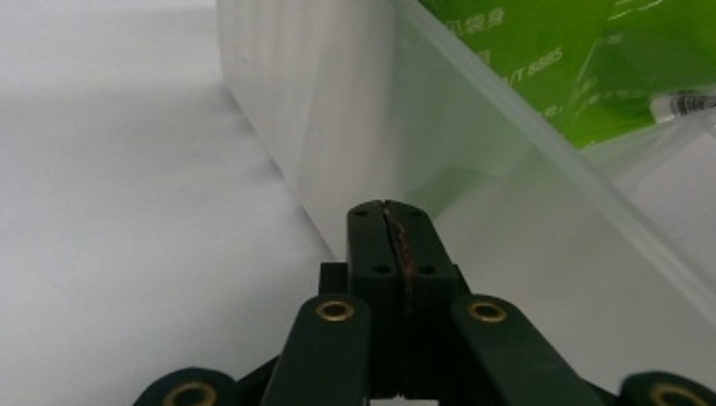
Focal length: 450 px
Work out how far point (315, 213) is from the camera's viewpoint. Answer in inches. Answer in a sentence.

Point (315, 213) lies at roughly 6.1 inches from the camera.

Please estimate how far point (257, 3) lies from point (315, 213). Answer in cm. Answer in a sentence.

Point (315, 213) lies at a distance from point (257, 3) of about 7.0 centimeters.

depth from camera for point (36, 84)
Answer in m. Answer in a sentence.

Point (36, 84) has a depth from the camera of 0.172 meters.

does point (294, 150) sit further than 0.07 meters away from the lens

Yes

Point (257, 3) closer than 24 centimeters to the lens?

Yes

